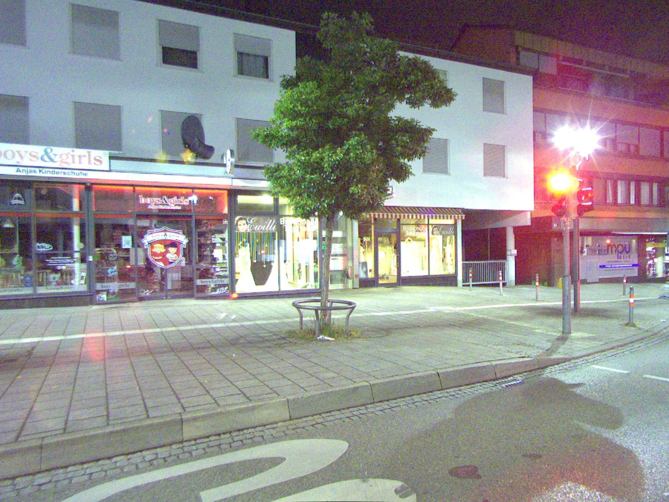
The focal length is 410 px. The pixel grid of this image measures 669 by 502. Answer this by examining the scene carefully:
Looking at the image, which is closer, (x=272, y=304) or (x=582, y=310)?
(x=272, y=304)

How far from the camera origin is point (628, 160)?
24138mm

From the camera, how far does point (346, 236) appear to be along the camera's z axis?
1721 centimetres

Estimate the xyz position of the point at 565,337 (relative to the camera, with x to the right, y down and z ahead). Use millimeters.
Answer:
(4353, 1571, 7639)

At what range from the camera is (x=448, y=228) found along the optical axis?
18697mm

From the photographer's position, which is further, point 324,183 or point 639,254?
point 639,254

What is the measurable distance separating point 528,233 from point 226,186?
1704 cm

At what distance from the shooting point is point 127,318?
27.7 feet

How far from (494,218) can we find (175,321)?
724 inches

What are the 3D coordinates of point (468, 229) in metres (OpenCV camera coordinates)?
(7.94, -1.21, 24.26)

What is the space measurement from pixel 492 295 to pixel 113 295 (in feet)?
38.4

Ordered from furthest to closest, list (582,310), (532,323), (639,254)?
(639,254) → (582,310) → (532,323)

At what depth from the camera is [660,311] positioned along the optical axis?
1164cm

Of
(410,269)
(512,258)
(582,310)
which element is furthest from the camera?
(512,258)

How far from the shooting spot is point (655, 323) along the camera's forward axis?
945 cm

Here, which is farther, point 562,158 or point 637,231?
point 637,231

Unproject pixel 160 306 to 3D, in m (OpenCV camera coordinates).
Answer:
(-4.20, 1.27, 10.03)

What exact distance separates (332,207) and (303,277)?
7.70m

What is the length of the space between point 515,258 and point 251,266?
1509 centimetres

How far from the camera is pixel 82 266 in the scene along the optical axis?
11.6 m

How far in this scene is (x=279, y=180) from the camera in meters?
6.82

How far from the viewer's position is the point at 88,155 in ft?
32.2

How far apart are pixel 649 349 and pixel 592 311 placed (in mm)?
4867
